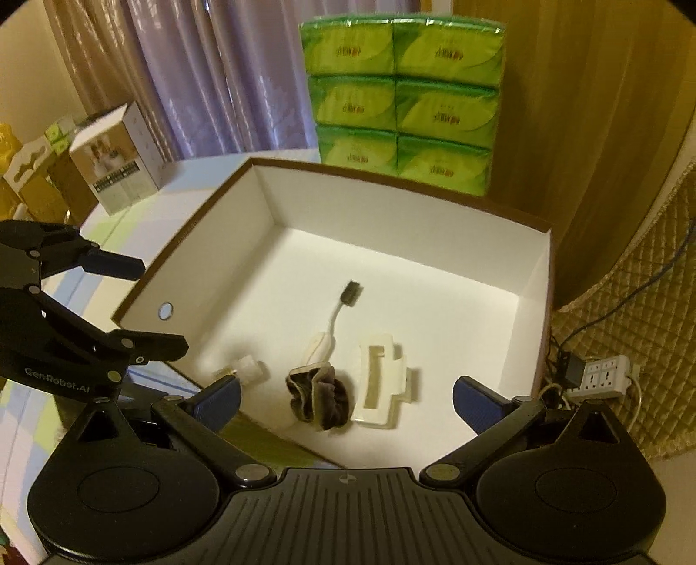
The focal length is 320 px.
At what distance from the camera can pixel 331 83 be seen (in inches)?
14.95

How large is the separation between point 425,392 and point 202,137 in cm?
166.5

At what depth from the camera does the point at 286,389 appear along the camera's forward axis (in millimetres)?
319

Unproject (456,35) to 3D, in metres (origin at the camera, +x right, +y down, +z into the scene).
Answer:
(0.126, -0.305, 0.264)

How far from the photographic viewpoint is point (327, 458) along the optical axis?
10.88 inches

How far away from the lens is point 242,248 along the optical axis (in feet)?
1.325

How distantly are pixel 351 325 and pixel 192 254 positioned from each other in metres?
0.190

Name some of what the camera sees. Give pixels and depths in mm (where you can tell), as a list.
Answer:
- black-bristled white toothbrush [336, 317]: 357 mm
- brown-rimmed white cardboard box [537, 277]

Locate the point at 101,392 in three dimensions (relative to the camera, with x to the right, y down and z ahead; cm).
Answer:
(-11.6, 4.3, 11.7)

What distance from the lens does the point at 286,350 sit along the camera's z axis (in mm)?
343

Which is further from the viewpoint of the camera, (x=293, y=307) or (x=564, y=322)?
(x=564, y=322)

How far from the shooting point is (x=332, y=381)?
0.918ft

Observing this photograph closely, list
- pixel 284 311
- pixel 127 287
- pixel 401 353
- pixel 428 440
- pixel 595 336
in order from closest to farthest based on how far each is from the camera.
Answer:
pixel 428 440, pixel 401 353, pixel 284 311, pixel 127 287, pixel 595 336

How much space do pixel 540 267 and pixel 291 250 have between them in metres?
0.299

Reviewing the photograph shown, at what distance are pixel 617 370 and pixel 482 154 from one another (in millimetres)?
459

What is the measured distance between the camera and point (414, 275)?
0.375m

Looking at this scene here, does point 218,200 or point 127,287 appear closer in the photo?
point 218,200

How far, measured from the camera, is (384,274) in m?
0.381
